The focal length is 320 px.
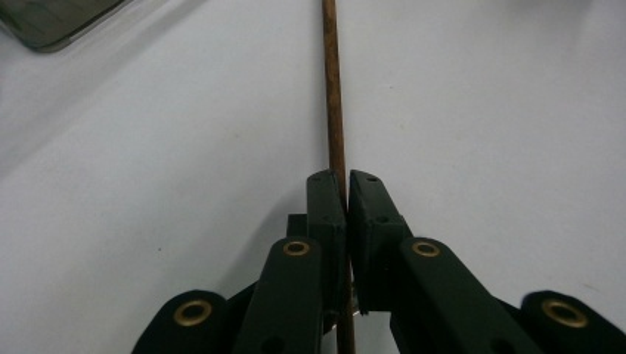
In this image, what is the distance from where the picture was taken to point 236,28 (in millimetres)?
158

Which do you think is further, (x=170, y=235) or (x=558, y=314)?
(x=170, y=235)

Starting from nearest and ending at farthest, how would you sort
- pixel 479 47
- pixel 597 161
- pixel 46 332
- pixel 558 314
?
pixel 558 314 → pixel 46 332 → pixel 597 161 → pixel 479 47

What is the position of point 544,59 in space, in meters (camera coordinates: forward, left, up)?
(0.161, -0.117, 0.060)

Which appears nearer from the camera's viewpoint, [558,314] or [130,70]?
[558,314]

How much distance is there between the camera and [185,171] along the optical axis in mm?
124

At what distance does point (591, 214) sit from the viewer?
12.6 centimetres

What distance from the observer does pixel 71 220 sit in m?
0.11

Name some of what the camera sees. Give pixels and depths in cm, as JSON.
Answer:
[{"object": "brown chopstick", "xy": [335, 96], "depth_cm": 14.0}]

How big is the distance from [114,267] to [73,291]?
0.045 ft

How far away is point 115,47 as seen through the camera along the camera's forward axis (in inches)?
5.87

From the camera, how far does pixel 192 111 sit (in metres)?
0.14

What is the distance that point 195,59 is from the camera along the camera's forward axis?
0.488ft

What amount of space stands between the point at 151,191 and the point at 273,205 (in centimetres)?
4.7

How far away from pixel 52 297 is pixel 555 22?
0.26 m

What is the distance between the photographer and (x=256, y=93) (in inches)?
5.60

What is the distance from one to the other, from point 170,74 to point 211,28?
0.110 ft

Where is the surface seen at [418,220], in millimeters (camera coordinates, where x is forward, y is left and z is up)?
(121, -40, -16)
